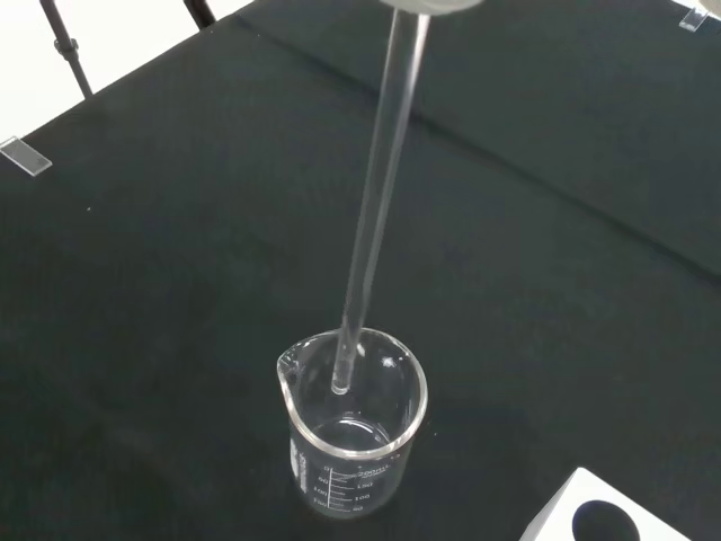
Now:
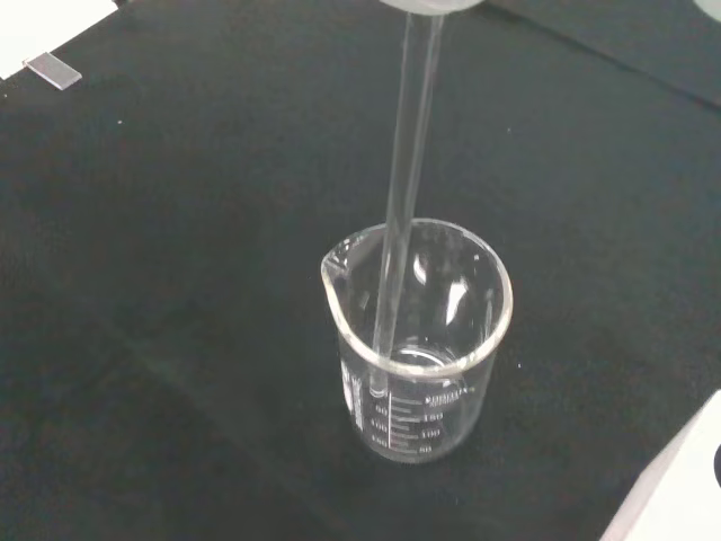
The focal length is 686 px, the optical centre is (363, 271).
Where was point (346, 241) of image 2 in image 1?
[298, 344]
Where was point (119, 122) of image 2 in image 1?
[88, 209]
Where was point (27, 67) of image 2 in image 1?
[1, 153]
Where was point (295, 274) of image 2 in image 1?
[248, 353]
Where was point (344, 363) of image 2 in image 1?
[293, 441]
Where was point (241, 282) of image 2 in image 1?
[201, 360]
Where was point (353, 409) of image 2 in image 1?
[298, 476]
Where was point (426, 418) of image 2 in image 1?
[359, 486]
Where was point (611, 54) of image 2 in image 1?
[515, 162]
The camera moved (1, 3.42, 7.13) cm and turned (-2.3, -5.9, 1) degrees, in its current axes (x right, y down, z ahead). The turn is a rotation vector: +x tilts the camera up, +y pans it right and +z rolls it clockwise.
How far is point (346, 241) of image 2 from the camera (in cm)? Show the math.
Match in image 1: (298, 344)
Lens distortion: small
With the camera's turn undone = (298, 344) rotated by (2.3, 5.9, -1) degrees = (370, 316)
Shift in y = 316 − 241 = 75 px
Pixels from centre = 316 − 271 = 45 px
Depth = (focal length × move down − pixels from centre × move ahead) / shift = (686 × 3.42 − 45 × 7.13) / 75 = (2346.12 − 320.85) / 75 = 2025.27 / 75 = 27.0 cm
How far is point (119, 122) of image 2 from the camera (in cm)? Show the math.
Match in image 1: (88, 209)
Lens distortion: small
With the camera's turn undone = (88, 209) rotated by (2.3, 5.9, -1) degrees = (165, 188)
Shift in y = 188 − 122 = 66 px
Pixels from centre = 188 − 271 = -83 px
Depth = (focal length × move down − pixels from centre × move ahead) / shift = (686 × 3.42 − (-83) × 7.13) / 66 = (2346.12 − (-591.79)) / 66 = 2937.91 / 66 = 44.5 cm
